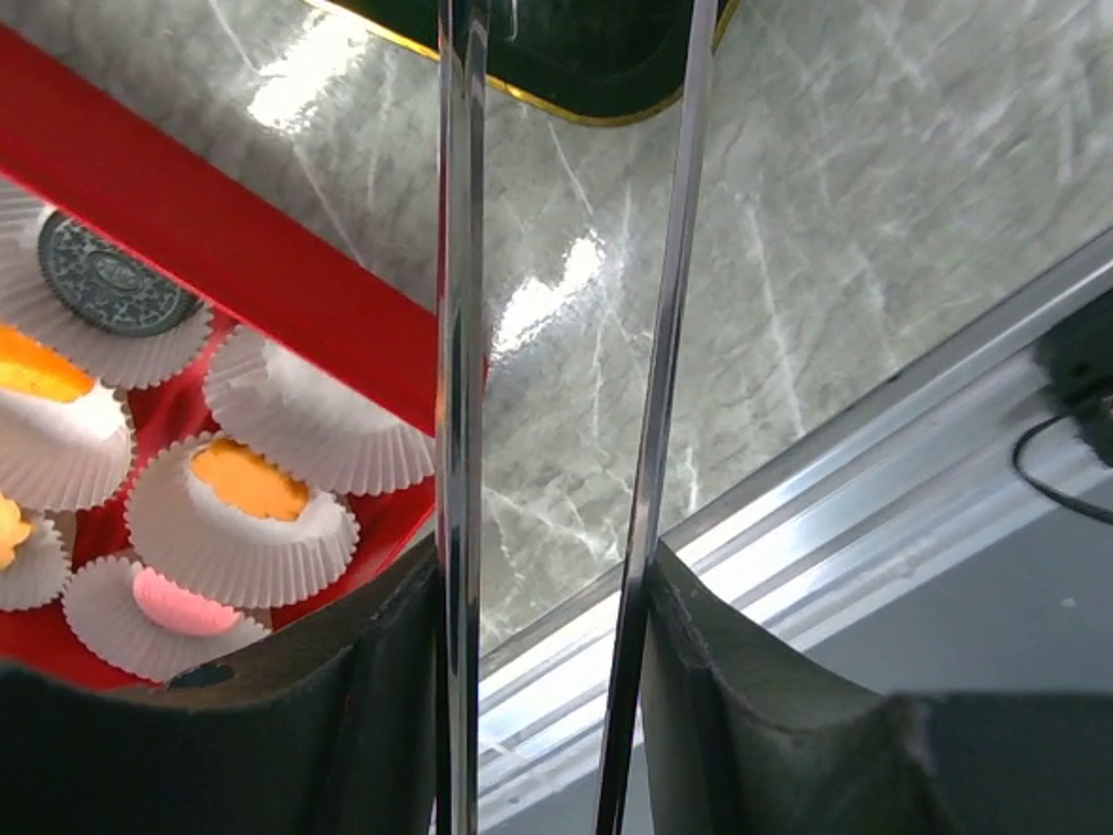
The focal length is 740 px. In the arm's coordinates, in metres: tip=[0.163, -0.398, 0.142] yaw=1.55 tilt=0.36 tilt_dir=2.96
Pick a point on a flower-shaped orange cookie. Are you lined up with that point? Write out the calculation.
Flower-shaped orange cookie: pixel (239, 477)
Spot straight below the gripper: (545, 324)
Error right in the picture ≈ -0.113 m
Error up in the picture ≈ -0.051 m
Picture right, in the arm's axes = (cos(yaw), sin(yaw)) = (cos(1.55), sin(1.55)) = (0.021, 1.000)
Picture up, in the arm's axes = (-sin(yaw), cos(yaw)) = (-1.000, 0.021)
Move = error right × picture right + error up × picture up = -0.113 × (0.021, 1.000) + (-0.051) × (-1.000, 0.021) = (0.049, -0.114) m
New position = tip + move = (0.163, -0.398) + (0.049, -0.114) = (0.212, -0.512) m
Distance to move = √(0.049² + (-0.114)²) = 0.124 m
Lined up (within 0.02 m)? 0.124 ≥ 0.02, so no
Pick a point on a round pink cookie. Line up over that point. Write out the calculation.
Round pink cookie: pixel (176, 609)
Spot straight below the gripper: (545, 324)
Error right in the picture ≈ -0.161 m
Error up in the picture ≈ -0.125 m
Picture right, in the arm's axes = (cos(yaw), sin(yaw)) = (cos(1.55), sin(1.55)) = (0.021, 1.000)
Picture up, in the arm's axes = (-sin(yaw), cos(yaw)) = (-1.000, 0.021)
Move = error right × picture right + error up × picture up = -0.161 × (0.021, 1.000) + (-0.125) × (-1.000, 0.021) = (0.122, -0.164) m
New position = tip + move = (0.163, -0.398) + (0.122, -0.164) = (0.285, -0.562) m
Distance to move = √(0.122² + (-0.164)²) = 0.204 m
Lined up before moving (within 0.02 m)? 0.204 ≥ 0.02, so no
